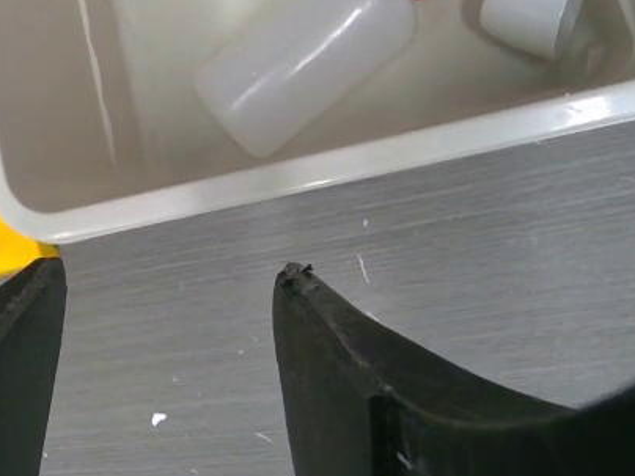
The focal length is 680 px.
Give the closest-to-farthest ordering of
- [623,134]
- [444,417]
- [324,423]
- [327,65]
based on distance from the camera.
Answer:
[444,417] < [324,423] < [327,65] < [623,134]

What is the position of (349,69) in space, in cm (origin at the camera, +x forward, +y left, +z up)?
(33.8, -1.5, 8.2)

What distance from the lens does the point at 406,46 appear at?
1.229 ft

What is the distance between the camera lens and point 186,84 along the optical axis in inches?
15.29

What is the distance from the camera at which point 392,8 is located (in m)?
0.330

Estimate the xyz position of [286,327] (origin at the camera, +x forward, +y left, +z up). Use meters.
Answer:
(0.131, 0.006, -0.017)

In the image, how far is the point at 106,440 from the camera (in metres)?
0.415

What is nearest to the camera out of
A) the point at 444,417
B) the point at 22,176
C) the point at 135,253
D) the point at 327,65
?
the point at 444,417

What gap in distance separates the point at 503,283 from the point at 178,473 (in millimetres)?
217

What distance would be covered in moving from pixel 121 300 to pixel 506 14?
10.33 inches

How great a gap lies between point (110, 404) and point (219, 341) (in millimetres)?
82

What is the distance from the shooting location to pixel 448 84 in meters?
0.373

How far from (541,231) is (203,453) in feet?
0.742

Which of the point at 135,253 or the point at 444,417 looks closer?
the point at 444,417

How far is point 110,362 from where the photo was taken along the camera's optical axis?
1.348 ft

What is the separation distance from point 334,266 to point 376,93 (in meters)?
0.098

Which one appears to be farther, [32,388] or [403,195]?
[403,195]

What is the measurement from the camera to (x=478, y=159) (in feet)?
1.246

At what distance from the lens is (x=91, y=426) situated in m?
0.415

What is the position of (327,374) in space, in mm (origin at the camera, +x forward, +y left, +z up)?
(98, -1, -19)

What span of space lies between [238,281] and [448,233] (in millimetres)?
119

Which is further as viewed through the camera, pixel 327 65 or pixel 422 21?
pixel 422 21

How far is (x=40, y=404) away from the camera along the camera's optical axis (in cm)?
11.6
